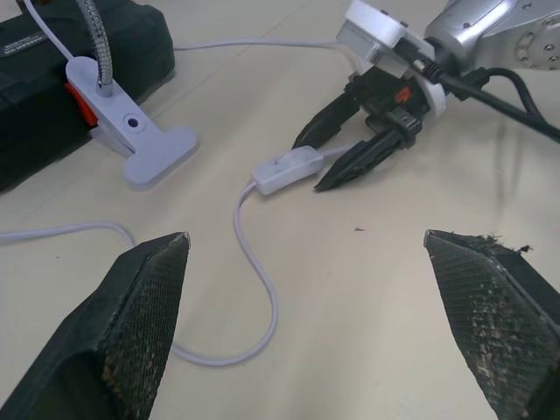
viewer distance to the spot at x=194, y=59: 403 mm.
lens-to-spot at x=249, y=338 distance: 207 mm.
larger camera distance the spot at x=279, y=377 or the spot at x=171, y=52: The spot at x=171, y=52.
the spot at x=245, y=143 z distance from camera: 311 mm.
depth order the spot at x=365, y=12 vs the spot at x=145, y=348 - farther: The spot at x=365, y=12.
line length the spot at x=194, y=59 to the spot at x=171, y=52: 37 mm.
